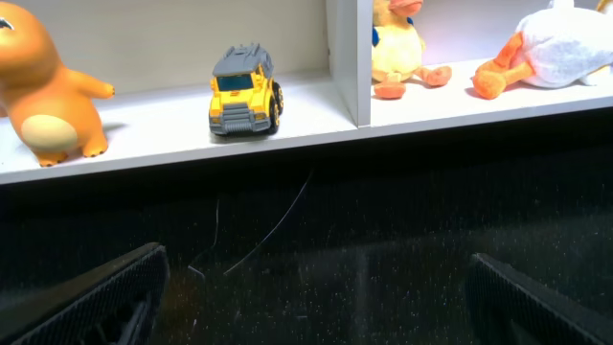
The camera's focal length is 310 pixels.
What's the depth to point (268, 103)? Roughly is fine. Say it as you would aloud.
twenty-nine centimetres
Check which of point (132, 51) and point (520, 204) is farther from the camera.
point (132, 51)
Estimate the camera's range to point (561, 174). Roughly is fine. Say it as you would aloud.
thirty-five centimetres
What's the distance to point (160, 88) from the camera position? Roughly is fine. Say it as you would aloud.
forty-five centimetres
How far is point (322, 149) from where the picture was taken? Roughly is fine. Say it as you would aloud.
forty-four centimetres
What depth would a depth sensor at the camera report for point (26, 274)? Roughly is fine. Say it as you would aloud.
thirty-one centimetres
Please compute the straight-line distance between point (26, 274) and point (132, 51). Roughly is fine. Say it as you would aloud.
twenty-nine centimetres
